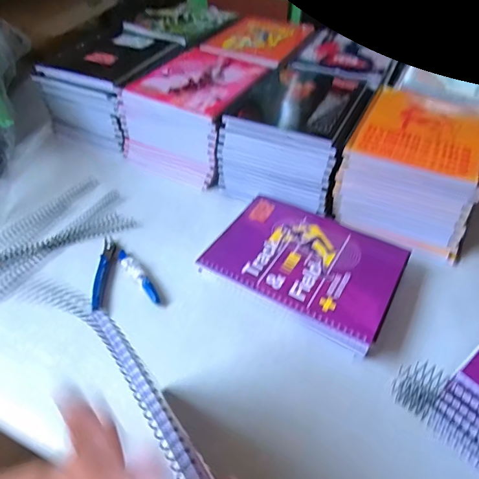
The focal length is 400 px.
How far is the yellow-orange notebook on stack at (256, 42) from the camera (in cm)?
73.2
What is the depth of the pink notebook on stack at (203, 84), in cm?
60.1
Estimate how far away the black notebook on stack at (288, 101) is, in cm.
57.0
